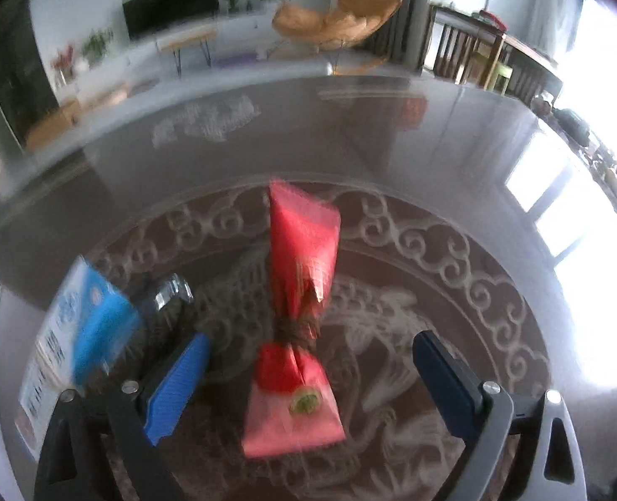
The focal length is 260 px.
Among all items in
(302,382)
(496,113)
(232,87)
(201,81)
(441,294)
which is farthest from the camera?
(201,81)

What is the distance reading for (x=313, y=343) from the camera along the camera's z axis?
3.97 inches

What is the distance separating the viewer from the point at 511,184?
19.6 centimetres

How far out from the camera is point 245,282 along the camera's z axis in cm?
13.2

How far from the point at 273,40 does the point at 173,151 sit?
2514mm

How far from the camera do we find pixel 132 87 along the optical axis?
5.460 feet

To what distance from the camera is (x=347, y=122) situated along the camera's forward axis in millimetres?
220

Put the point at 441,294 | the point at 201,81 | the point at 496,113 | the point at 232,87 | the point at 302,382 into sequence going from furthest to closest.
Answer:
the point at 201,81, the point at 496,113, the point at 232,87, the point at 441,294, the point at 302,382

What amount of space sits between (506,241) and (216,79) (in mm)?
2053

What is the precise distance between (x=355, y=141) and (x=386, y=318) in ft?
0.49

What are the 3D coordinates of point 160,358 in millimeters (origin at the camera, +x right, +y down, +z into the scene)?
(-75, 54, 107)

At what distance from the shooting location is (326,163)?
0.605 ft

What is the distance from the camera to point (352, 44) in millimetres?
1312

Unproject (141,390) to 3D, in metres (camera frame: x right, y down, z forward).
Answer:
(-0.055, 0.045, 0.062)

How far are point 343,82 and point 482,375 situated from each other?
0.34 meters

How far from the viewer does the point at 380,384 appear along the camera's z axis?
106 mm

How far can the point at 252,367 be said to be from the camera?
0.11 metres

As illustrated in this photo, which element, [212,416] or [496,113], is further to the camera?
[496,113]

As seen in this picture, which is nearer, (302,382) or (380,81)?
(302,382)

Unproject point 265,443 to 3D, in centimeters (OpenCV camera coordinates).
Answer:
(-1.6, 6.9, 7.3)

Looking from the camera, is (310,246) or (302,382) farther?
(310,246)

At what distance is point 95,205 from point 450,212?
286 mm

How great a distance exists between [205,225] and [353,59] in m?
2.36
